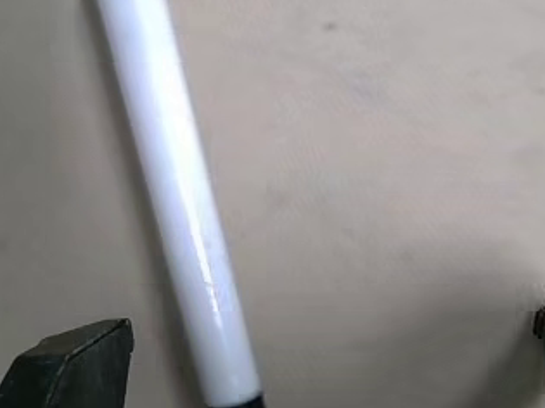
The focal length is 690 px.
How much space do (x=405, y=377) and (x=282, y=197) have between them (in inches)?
1.42

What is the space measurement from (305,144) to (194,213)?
2.1cm

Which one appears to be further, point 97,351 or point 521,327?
point 521,327

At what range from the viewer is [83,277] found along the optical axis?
11.0 centimetres

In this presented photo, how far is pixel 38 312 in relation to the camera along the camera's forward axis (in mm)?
111

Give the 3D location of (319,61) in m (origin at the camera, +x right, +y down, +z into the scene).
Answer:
(0.007, -0.022, 0.108)

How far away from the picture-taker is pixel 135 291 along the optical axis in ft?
0.36

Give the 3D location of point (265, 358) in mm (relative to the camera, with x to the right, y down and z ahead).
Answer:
(-1, 26, 111)

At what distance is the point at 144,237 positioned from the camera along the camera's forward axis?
0.11m

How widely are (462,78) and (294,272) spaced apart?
0.04 meters

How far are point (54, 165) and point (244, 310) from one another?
38mm

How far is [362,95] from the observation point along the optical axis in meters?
0.11

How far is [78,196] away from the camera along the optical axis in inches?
4.26

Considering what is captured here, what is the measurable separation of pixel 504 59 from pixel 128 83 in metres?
0.06

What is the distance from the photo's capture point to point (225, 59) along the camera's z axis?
10.7 centimetres

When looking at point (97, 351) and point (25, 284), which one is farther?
point (25, 284)

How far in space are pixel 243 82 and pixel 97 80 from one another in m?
0.02

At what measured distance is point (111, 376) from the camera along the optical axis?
9.1 centimetres

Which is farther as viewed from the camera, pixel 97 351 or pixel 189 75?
pixel 189 75

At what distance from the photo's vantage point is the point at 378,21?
10.9 cm

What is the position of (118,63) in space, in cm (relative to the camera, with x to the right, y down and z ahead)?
(-2.3, -2.1, 10.5)
